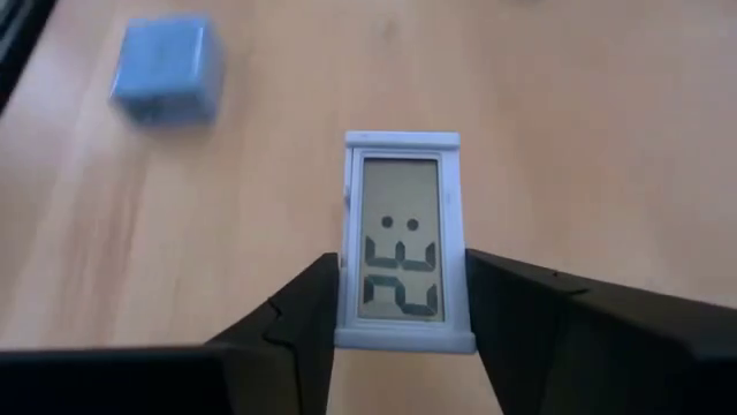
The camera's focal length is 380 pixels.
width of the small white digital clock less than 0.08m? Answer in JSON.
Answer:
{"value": true}
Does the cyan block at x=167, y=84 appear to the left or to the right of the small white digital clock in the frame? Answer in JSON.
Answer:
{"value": "left"}
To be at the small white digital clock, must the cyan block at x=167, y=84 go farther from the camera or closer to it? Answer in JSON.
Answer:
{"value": "closer"}
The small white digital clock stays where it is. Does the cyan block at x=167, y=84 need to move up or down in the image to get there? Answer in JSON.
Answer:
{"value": "down"}
